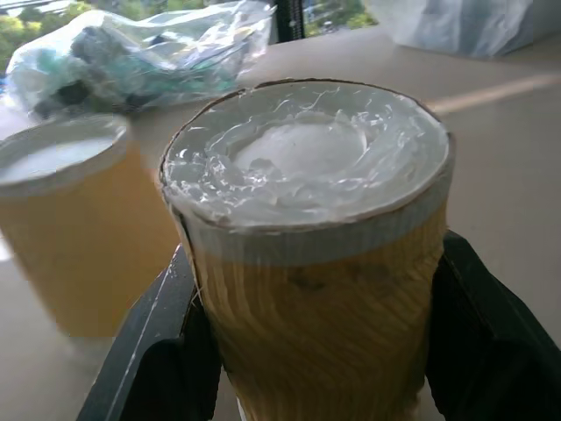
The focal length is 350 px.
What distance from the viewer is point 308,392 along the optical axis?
2.47 inches

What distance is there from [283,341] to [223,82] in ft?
1.263

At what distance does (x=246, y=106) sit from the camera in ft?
0.251

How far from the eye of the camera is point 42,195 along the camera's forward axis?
10.3 centimetres

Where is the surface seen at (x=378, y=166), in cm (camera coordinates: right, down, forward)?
(1.7, -0.8, 6.1)

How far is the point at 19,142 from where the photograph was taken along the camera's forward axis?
117 mm

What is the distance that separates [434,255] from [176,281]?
0.164ft

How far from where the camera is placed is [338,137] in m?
0.069

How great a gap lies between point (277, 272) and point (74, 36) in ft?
1.309

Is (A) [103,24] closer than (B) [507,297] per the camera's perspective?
No

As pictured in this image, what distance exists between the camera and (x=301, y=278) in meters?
0.054

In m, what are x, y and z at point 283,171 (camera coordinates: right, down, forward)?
(0.000, -0.007, 0.063)

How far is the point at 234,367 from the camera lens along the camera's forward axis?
67 mm

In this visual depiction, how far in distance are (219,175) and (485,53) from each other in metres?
0.478

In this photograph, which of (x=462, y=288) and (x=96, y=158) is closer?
(x=462, y=288)

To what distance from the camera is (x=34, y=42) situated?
1.123 ft

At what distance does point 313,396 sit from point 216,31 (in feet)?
1.465

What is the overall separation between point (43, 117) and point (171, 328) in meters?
0.358

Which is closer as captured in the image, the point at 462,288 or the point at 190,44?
the point at 462,288

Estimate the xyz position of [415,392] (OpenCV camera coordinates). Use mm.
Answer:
(28, 38, 72)

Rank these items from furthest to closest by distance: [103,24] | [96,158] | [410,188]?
1. [103,24]
2. [96,158]
3. [410,188]

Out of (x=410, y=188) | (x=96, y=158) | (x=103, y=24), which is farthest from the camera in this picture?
(x=103, y=24)

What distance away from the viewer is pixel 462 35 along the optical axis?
0.404 m
